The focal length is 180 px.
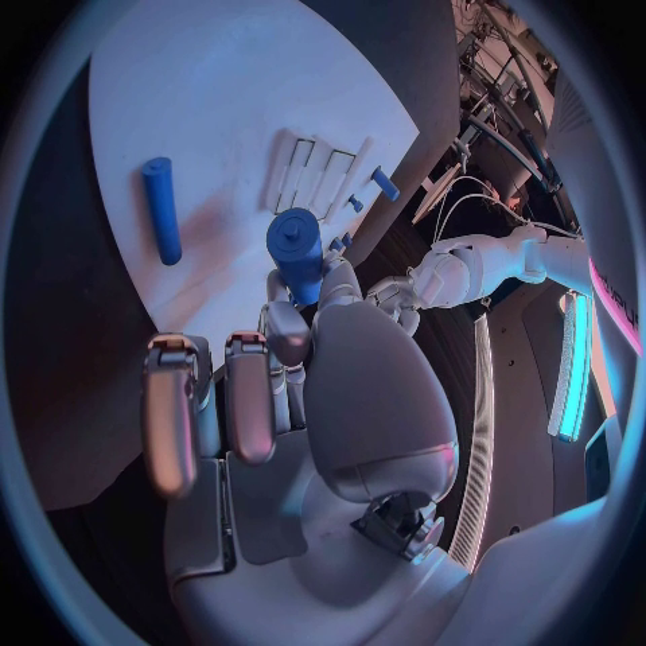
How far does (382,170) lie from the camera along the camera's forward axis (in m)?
0.242

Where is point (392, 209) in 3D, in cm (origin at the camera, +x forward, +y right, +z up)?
(51.2, 23.8, 29.2)

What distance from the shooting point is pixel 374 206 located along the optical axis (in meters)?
0.369

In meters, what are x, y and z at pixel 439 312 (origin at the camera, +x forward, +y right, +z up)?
(1.595, 1.225, 0.078)

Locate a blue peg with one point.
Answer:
(296, 257)

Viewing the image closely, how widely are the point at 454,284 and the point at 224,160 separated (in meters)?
0.377

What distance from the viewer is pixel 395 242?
1778 mm

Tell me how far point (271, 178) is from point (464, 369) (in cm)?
222.2

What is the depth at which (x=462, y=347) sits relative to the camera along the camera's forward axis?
1.671 m

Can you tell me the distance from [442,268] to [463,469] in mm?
1645

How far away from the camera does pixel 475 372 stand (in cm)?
169.8

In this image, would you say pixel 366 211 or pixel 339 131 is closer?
pixel 339 131

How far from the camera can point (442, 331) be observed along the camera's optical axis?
4.933 feet

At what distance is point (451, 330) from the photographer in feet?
5.381

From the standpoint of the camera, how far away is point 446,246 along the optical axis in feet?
0.992

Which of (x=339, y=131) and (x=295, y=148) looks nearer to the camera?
(x=295, y=148)

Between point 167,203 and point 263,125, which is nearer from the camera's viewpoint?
point 167,203

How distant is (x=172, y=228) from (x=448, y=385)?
178.3cm
